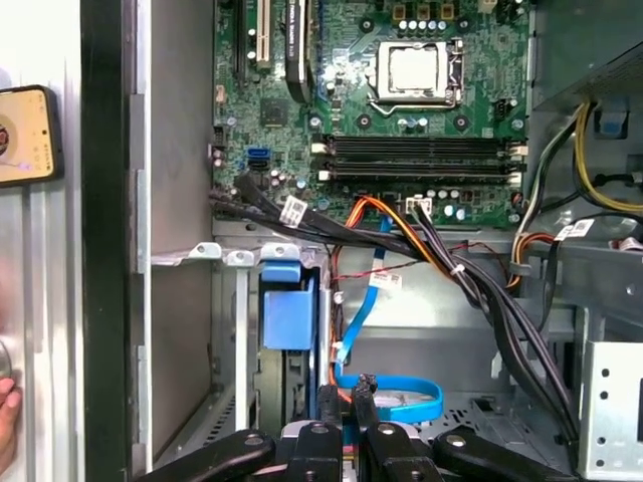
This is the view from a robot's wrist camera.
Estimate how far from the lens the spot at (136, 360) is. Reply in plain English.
17.3 cm from the camera.

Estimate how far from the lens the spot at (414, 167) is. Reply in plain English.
30.0 cm from the camera.

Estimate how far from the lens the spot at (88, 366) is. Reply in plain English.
16.8 cm from the camera.

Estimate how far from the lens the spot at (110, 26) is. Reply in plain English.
16.0 cm from the camera.

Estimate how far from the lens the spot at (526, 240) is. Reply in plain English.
29.0 cm from the camera.

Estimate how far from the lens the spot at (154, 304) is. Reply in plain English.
23.0 cm from the camera.

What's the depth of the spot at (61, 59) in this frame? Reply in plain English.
Around 33.8 cm.

